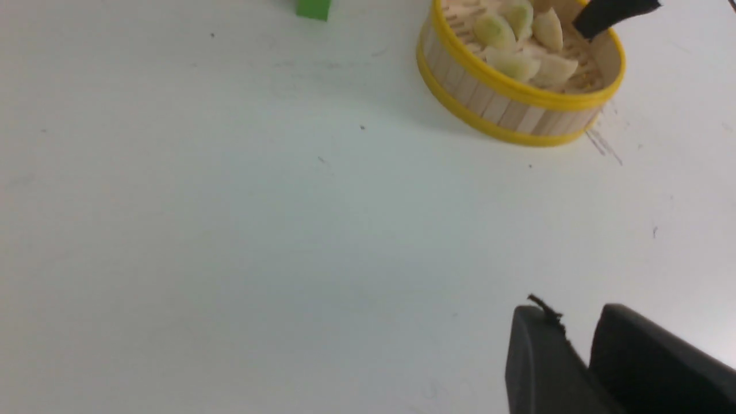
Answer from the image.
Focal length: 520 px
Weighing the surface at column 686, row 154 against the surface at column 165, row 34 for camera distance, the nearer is the surface at column 165, row 34.
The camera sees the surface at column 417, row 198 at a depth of 477 millimeters.
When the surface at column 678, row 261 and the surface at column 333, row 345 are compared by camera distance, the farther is the surface at column 678, row 261.
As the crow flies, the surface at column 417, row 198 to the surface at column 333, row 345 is 164 millimeters.
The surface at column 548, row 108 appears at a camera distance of 516 millimeters.
